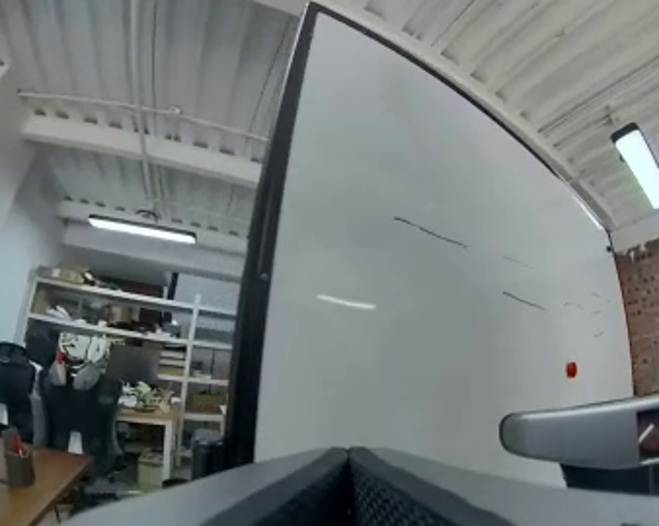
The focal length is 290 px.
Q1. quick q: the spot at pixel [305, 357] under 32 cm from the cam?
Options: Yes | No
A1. Yes

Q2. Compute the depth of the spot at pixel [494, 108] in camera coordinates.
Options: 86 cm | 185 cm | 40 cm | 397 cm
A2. 185 cm

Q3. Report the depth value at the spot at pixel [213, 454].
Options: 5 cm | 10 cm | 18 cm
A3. 18 cm

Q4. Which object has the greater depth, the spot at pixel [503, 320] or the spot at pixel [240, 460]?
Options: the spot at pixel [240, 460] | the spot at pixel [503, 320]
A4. the spot at pixel [503, 320]

